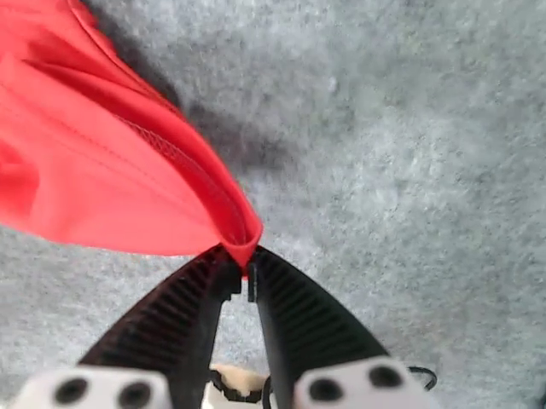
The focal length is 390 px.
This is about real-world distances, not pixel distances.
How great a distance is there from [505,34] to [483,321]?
0.519 feet

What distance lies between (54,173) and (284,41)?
0.109 metres

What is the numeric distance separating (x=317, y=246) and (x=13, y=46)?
14.9 centimetres

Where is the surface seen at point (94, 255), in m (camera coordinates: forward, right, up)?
(0.208, -0.093, -0.030)

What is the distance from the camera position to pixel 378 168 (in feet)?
0.537

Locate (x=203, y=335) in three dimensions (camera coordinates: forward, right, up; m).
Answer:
(0.097, -0.016, -0.034)

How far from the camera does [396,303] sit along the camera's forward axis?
0.702ft

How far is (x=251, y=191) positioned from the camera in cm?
17.5

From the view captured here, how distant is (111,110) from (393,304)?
0.564 ft

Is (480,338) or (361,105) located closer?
(361,105)

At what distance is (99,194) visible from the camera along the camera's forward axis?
0.168m

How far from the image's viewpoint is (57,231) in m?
0.179

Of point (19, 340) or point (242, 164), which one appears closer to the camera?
point (242, 164)

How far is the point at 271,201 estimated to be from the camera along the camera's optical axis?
0.582 ft

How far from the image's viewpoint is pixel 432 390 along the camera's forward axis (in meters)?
0.263

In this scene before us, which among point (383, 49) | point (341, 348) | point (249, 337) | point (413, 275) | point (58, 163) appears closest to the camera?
point (341, 348)

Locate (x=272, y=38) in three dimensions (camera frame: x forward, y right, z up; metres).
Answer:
(0.135, 0.002, 0.056)

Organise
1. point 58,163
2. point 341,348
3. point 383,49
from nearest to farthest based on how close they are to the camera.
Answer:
point 341,348
point 383,49
point 58,163

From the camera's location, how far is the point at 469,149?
15.6cm

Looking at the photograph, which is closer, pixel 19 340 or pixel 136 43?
pixel 136 43

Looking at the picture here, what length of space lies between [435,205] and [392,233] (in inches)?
0.93

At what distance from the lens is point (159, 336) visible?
0.090m

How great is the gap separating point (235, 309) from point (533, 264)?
157 mm
